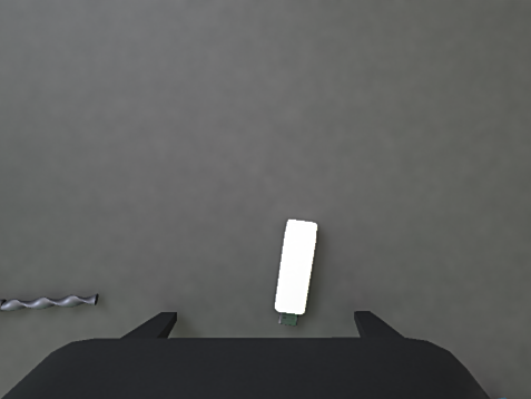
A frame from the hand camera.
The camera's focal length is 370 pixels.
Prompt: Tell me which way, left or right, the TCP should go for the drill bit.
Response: left

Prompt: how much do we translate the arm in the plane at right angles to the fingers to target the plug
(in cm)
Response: 1.3 centimeters right / 2.3 centimeters up

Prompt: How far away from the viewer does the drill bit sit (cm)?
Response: 16.2 centimeters

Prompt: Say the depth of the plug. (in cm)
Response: 15.4 centimeters

